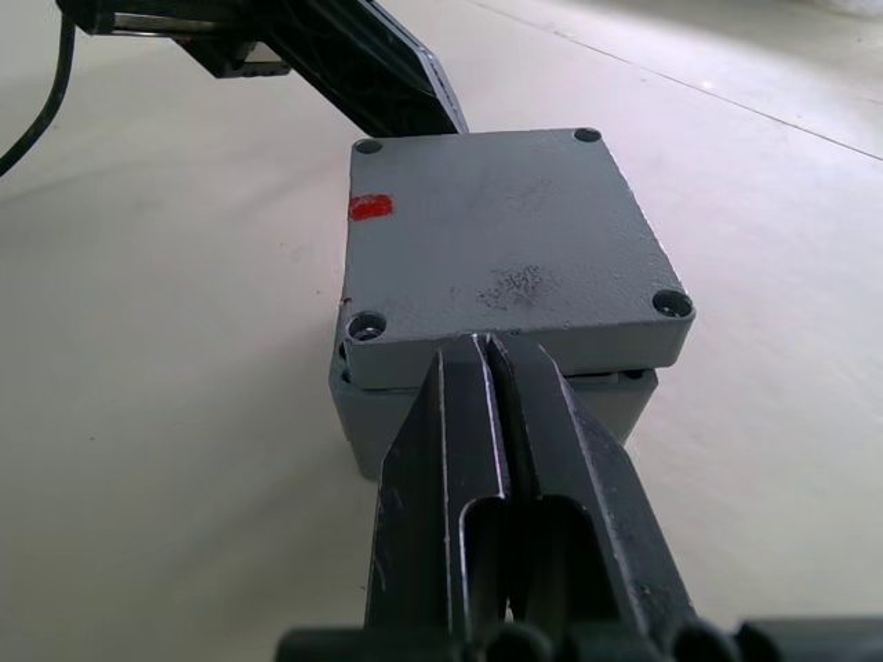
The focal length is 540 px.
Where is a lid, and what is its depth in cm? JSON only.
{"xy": [502, 250], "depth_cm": 12.1}
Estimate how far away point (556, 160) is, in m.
0.14
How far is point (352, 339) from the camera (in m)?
0.10
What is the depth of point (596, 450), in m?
0.07
